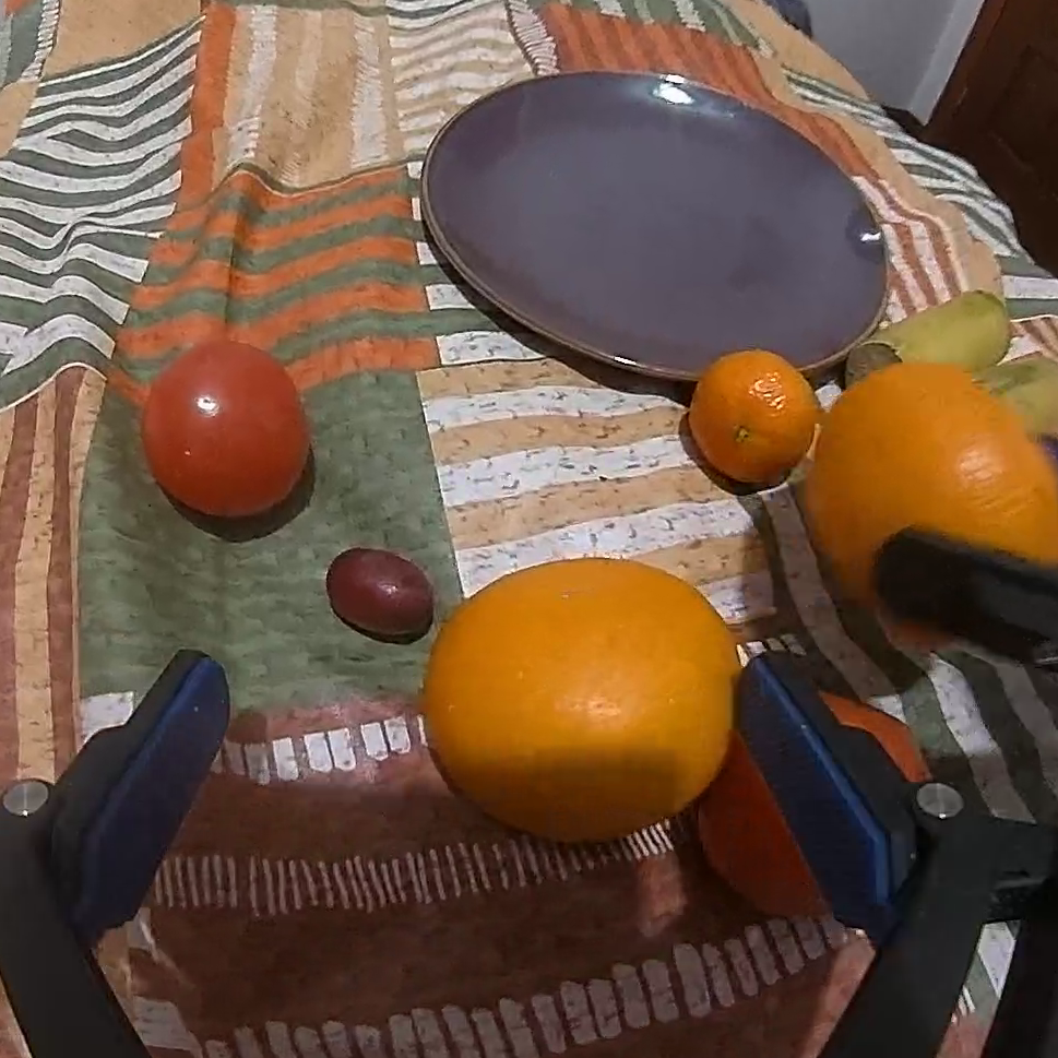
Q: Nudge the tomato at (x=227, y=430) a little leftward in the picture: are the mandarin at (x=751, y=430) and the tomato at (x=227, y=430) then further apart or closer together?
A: further apart
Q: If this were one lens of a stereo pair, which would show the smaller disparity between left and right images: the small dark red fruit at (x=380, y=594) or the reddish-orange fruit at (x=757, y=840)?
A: the small dark red fruit
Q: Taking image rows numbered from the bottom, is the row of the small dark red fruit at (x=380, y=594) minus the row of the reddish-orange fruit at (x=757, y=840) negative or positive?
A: positive
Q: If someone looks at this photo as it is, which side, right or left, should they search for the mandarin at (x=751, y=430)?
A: right
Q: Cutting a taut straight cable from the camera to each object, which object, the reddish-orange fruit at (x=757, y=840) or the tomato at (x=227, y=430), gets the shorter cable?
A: the reddish-orange fruit
